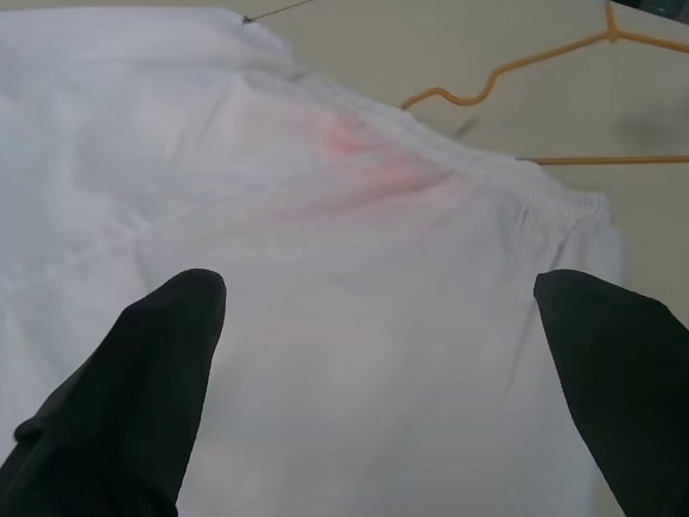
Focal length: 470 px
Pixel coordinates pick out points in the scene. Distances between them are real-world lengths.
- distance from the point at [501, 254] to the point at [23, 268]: 8.6 inches
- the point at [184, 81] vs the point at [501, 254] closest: the point at [501, 254]
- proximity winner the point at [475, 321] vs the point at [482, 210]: the point at [475, 321]
